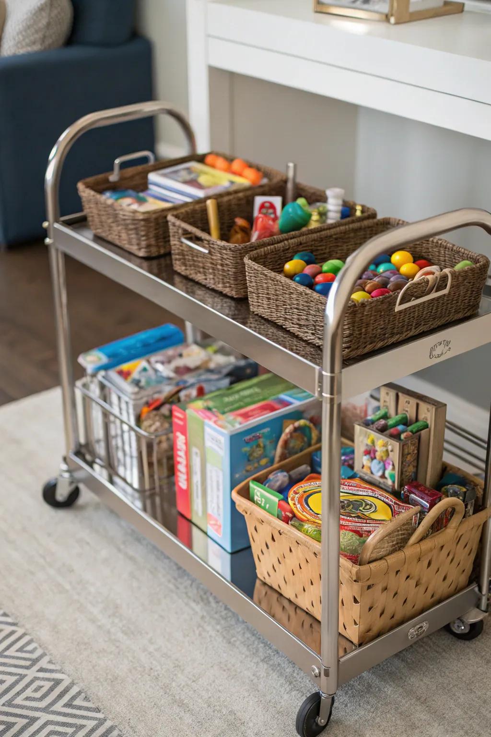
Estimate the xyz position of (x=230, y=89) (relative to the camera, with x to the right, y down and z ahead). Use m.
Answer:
(-0.03, -0.64, 1.99)

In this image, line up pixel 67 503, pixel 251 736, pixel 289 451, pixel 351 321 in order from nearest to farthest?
1. pixel 351 321
2. pixel 251 736
3. pixel 289 451
4. pixel 67 503

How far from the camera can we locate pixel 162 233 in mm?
1558

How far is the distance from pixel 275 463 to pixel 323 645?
37 cm

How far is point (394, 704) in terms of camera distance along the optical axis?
4.66 ft

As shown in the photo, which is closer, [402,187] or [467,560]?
[467,560]

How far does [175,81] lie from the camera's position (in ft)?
12.2

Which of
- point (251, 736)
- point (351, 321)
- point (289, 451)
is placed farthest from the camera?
point (289, 451)

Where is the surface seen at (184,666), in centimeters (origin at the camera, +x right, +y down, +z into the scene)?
(-11, 52, 152)

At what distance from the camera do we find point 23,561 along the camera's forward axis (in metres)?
1.79

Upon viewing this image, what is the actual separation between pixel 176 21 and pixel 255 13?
1.98 meters

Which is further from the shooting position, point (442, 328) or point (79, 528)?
point (79, 528)

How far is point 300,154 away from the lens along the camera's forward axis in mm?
2072

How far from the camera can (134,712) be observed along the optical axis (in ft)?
4.67

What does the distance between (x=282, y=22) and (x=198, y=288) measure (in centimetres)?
64

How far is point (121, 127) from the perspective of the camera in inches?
141

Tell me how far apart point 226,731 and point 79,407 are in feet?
3.92

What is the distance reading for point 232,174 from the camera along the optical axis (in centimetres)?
174

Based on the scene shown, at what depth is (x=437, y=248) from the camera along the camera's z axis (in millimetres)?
1393

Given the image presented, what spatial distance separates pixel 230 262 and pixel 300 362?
0.26 meters

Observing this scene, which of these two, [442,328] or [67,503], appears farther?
[67,503]

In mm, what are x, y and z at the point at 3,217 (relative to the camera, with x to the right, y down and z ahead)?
(-917, -571, 3303)

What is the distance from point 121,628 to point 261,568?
0.30 meters
